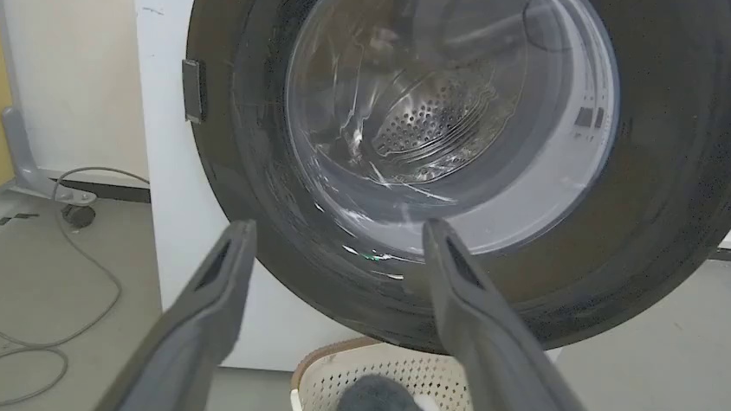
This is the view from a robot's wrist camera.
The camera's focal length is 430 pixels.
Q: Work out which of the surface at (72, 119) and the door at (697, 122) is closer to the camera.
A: door at (697, 122)
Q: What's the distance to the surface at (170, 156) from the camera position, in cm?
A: 47.8
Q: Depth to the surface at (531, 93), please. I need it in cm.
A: 49.0
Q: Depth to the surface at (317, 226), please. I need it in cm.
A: 50.4
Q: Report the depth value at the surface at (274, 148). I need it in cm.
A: 47.1
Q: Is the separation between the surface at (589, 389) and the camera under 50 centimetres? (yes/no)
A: No.
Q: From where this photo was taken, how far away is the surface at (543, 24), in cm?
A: 44.5
